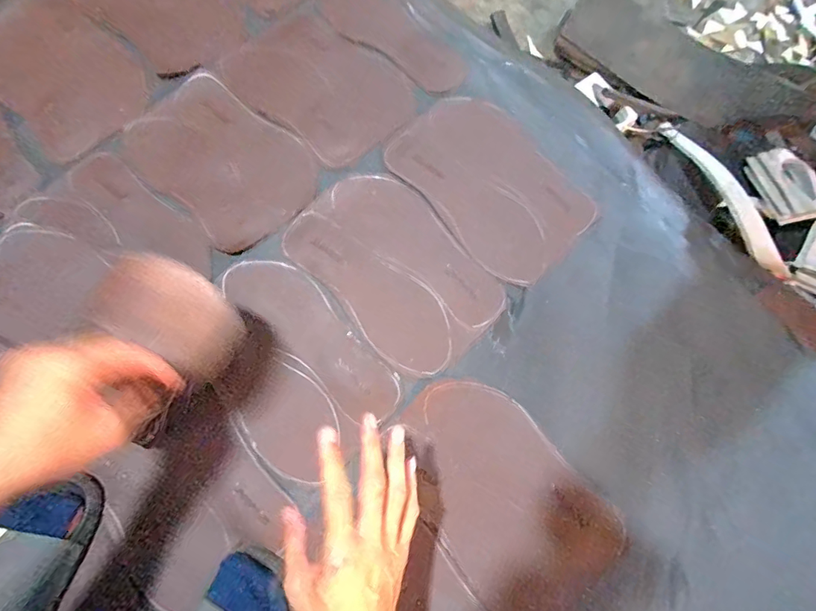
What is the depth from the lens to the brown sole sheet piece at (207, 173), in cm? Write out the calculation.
Opposite edges: (160, 100), (289, 219)
Physical span parallel to the image plane ≈ 22.9 cm
Span in pixels = sqrt((289 - 160)^2 + (219 - 100)^2) = 176 px
Focal length ≈ 450 px
Depth = focal length * physical span / span in pixels = 450 * 22.9 / 176 = 58.6 cm
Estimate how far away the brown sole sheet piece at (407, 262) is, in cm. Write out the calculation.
Opposite edges: (322, 193), (468, 347)
Physical span parallel to the image plane ≈ 26.2 cm
Span in pixels = sqrt((468 - 322)^2 + (347 - 193)^2) = 212 px
Depth = focal length * physical span / span in pixels = 450 * 26.2 / 212 = 55.6 cm
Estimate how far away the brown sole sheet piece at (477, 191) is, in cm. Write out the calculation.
Opposite edges: (421, 114), (562, 256)
Physical span parallel to the image plane ≈ 25.8 cm
Span in pixels = sqrt((562 - 421)^2 + (256 - 114)^2) = 200 px
Depth = focal length * physical span / span in pixels = 450 * 25.8 / 200 = 58.0 cm
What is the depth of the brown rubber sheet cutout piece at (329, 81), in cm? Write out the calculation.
Opposite edges: (255, 39), (385, 138)
Physical span parallel to the image plane ≈ 23.0 cm
Span in pixels = sqrt((385 - 255)^2 + (138 - 39)^2) = 163 px
Depth = focal length * physical span / span in pixels = 450 * 23.0 / 163 = 63.5 cm
